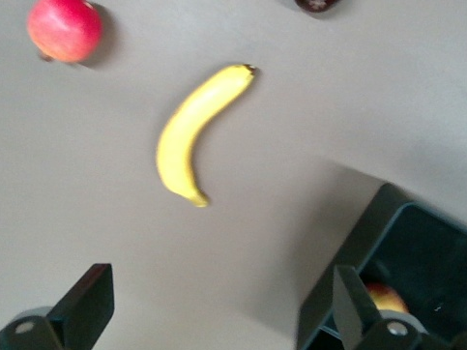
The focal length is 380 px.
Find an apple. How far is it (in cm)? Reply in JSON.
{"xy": [64, 23], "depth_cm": 40.9}
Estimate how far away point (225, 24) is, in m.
0.454
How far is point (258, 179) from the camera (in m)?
0.486
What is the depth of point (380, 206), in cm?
42.4
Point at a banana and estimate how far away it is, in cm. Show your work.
Location: (222, 88)
Edge pixels: (175, 193), (220, 69)
Size in pixels = sqrt((220 - 175)**2 + (193 - 69)**2) = 132 px
Actual size ~ 16.5 cm
Depth = focal length * actual size / size in pixels = 380 * 16.5 / 132 = 47.5 cm
